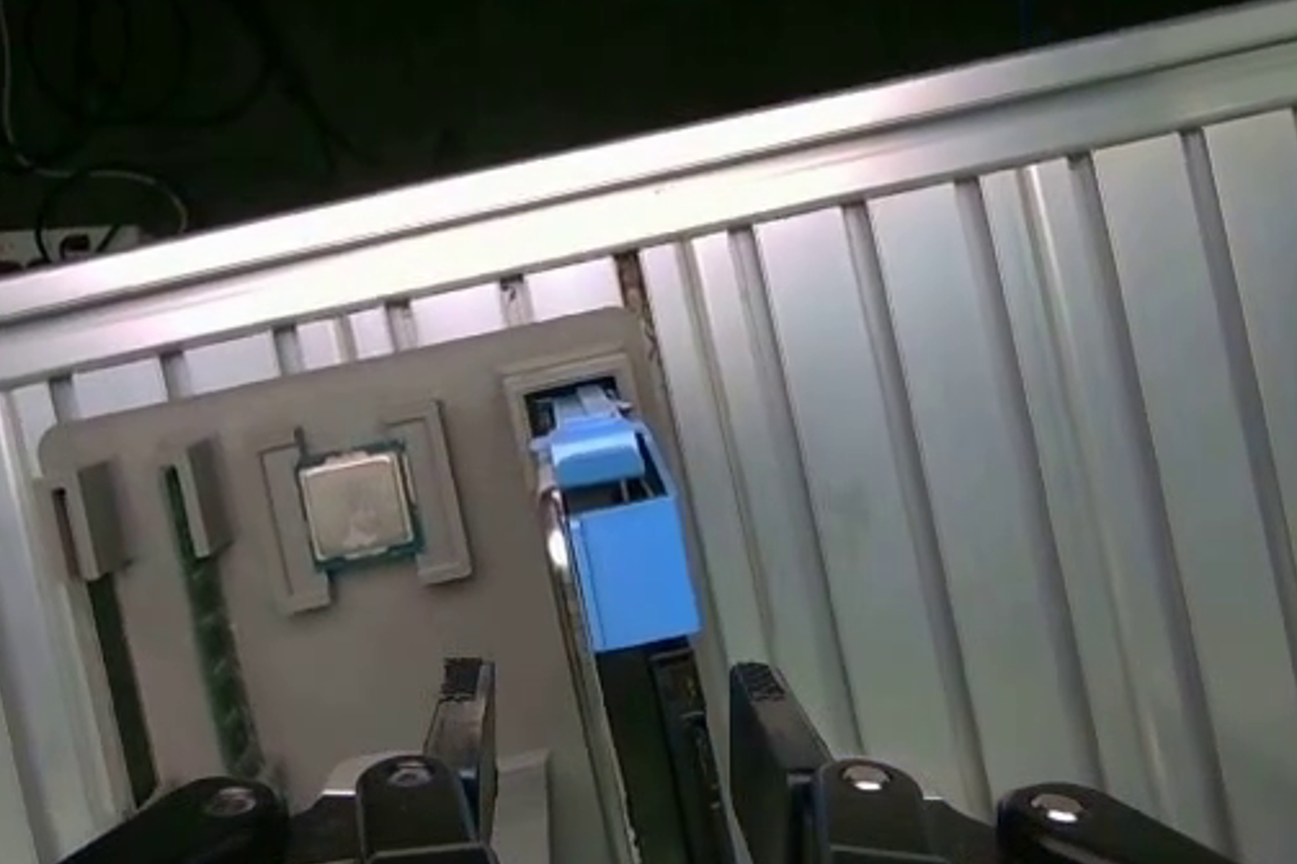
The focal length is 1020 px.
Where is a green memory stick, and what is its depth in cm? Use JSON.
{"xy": [207, 643], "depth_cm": 32.1}
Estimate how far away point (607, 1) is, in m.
1.183
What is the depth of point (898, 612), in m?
0.349
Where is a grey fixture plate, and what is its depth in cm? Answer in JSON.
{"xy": [491, 370], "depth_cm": 34.2}
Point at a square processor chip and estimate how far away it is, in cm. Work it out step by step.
Pixel: (354, 506)
Opposite edges: (303, 514), (413, 496)
Size in the image = sqrt((413 - 303)**2 + (514 - 496)**2) = 111 px
True size ~ 3.6 cm
Depth = focal length * true size / size in the image = 1020 * 3.6 / 111 = 33.1 cm
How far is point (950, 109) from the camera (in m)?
0.347
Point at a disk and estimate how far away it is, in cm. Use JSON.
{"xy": [622, 563], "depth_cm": 19.0}
